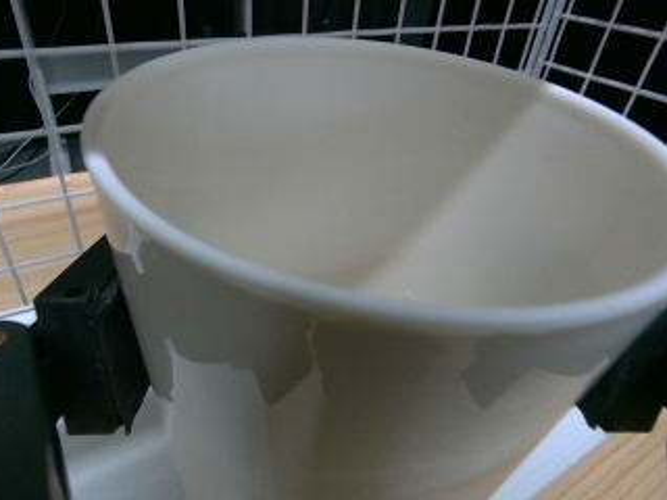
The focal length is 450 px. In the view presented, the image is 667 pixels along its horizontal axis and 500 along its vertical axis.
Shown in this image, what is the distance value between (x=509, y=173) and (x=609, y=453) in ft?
0.478

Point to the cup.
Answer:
(390, 259)

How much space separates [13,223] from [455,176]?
0.842ft

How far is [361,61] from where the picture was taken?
0.257 ft

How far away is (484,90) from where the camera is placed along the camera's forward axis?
75 mm

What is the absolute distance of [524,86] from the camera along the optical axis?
0.072m

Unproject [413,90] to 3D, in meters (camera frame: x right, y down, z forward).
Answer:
(0.014, -0.028, 0.080)

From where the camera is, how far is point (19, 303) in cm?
19.1

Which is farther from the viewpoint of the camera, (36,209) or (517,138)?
(36,209)

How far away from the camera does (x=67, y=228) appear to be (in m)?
0.246

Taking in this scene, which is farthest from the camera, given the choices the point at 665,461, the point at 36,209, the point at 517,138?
the point at 36,209

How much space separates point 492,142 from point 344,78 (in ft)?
0.091

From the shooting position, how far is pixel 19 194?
0.269 metres

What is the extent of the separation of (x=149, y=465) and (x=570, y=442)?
0.441 ft

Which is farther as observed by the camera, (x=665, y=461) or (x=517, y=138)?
(x=665, y=461)

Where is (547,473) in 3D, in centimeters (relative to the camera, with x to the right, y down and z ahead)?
(6.6, 7.0, 14.3)

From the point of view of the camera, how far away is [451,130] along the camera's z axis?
81mm

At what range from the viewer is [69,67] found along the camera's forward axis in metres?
1.401
